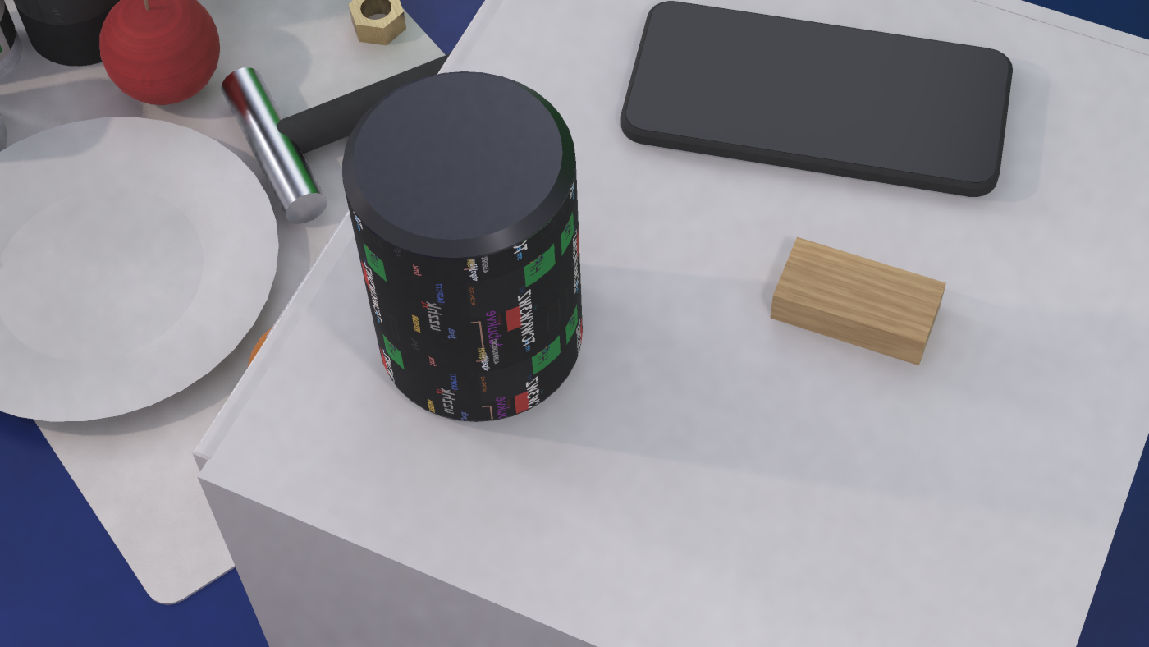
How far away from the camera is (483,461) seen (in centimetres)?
64.5

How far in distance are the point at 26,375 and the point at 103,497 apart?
0.09 m

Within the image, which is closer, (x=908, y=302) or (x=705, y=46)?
(x=908, y=302)

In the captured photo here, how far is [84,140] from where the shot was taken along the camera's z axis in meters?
1.14

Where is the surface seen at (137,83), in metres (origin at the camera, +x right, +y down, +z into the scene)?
(-0.268, -0.147, 1.130)

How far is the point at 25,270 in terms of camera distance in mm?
1101

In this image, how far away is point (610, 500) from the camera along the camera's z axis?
635 millimetres

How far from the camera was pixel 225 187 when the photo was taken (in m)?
1.12

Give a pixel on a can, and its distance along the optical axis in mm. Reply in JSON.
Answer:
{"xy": [469, 242], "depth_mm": 562}

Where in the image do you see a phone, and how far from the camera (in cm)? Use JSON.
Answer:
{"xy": [820, 98], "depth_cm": 71.8}

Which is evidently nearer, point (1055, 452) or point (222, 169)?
point (1055, 452)

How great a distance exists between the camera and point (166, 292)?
1090 millimetres

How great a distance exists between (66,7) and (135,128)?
87mm

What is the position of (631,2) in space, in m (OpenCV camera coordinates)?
(0.023, -0.132, 0.758)

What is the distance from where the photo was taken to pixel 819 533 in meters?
0.63

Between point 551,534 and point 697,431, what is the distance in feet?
0.21

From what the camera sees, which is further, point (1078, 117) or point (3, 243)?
point (3, 243)

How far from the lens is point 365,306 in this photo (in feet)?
2.23

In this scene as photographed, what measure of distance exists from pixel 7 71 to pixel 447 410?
65.9 cm
